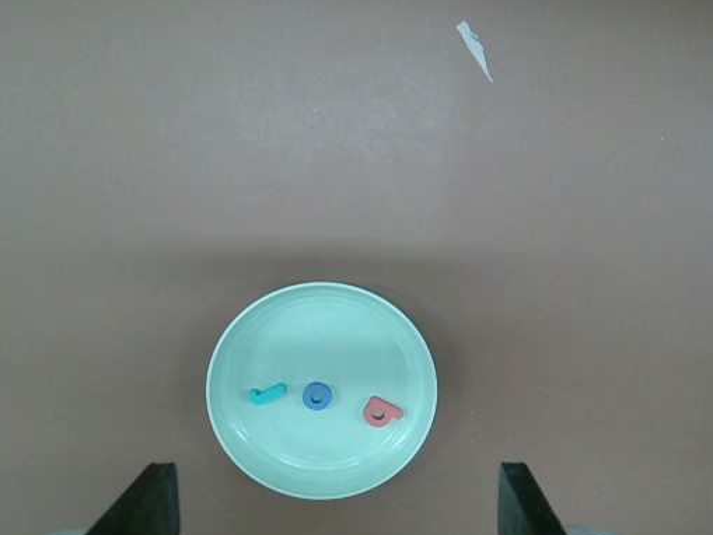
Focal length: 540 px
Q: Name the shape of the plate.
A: Round
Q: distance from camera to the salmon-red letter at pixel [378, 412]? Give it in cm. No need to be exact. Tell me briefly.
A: About 49cm from the camera.
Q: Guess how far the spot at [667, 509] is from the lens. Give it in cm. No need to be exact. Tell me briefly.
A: 52cm or so.
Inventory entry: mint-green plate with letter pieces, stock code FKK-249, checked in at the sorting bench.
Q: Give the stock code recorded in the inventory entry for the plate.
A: The stock code recorded for the plate is FKK-249.
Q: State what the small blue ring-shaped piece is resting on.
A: On the plate
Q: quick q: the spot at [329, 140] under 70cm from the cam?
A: Yes
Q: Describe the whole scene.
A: A pale mint-green plate sits on a plain brownish-grey surface, holding three small letter-like pieces in teal, blue and salmon red. A thin, pale torn scrap or mark is on the surface farther up, and two dark gripper fingers show at the bottom edge.
